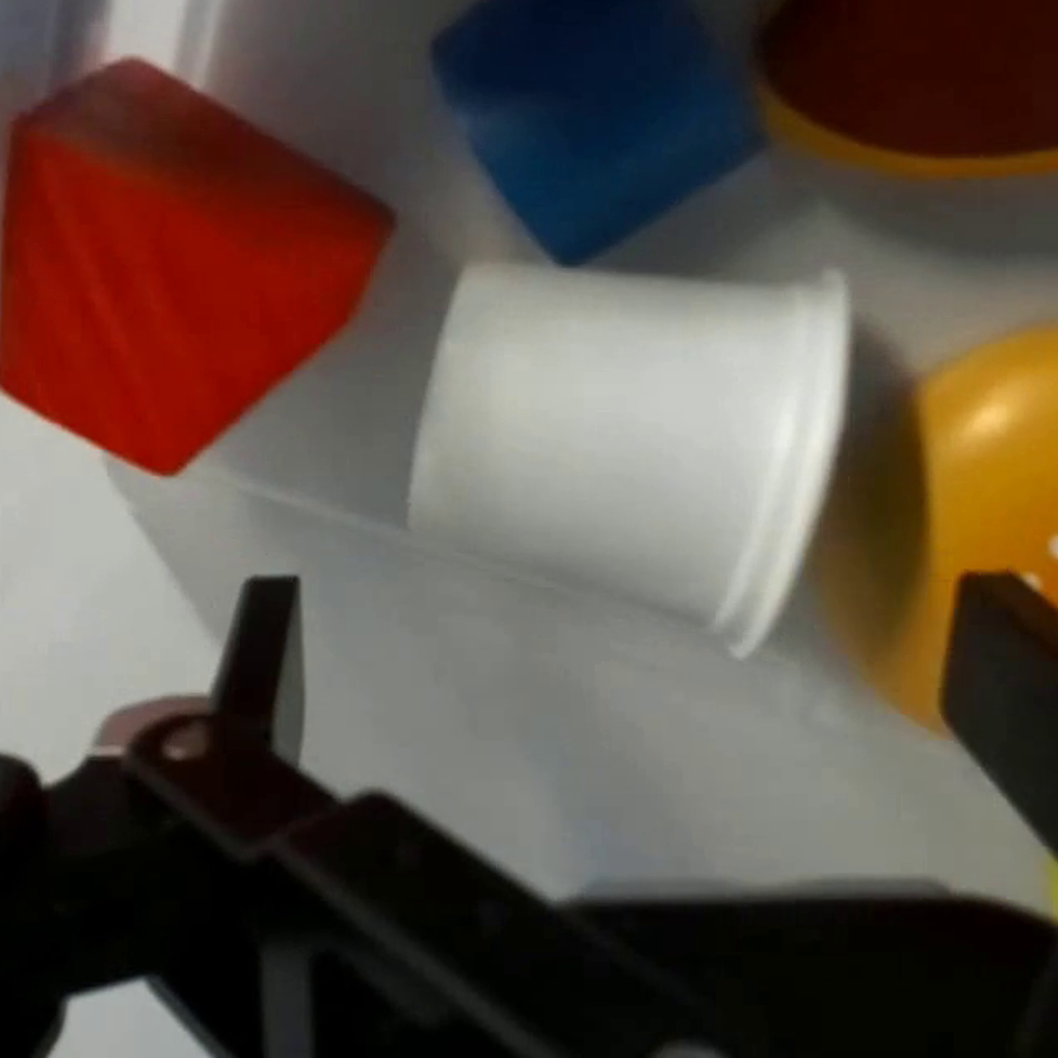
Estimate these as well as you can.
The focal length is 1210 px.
Suppose the white cup and the red block at (189, 242) switched positions. On which side of the white cup would the red block at (189, 242) then be, right or left?
Answer:
right
If the picture were mirrored top-to-bottom, would the blue cylinder at (592, 85) then sit nearer the bottom edge than the white cup?
Answer:
yes
For the red block at (189, 242) to have a larger x coordinate than the white cup, which way must the x-axis increase across the image: right or left?
Answer:
left
